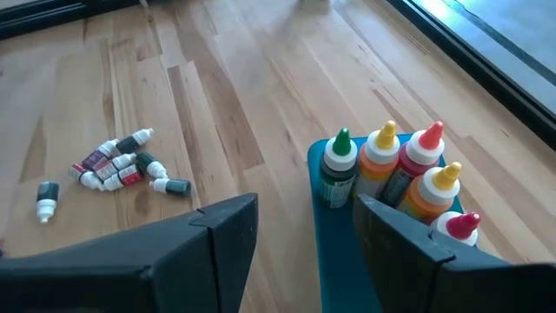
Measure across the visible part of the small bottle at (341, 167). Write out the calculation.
Actual size ≈ 3.2 cm
Endpoints: (320, 167), (356, 168)
Size in the image = sqrt((356 - 320)^2 + (168 - 167)^2) = 36 px
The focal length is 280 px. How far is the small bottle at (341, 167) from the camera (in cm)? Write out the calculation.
Depth = focal length * actual size / size in the image = 280 * 3.2 / 36 = 24.9 cm
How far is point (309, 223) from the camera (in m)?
0.31
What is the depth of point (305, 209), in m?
0.32
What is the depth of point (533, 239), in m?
0.29
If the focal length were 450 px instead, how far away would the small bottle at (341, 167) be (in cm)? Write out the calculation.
Depth = focal length * actual size / size in the image = 450 * 3.2 / 36 = 40.0 cm
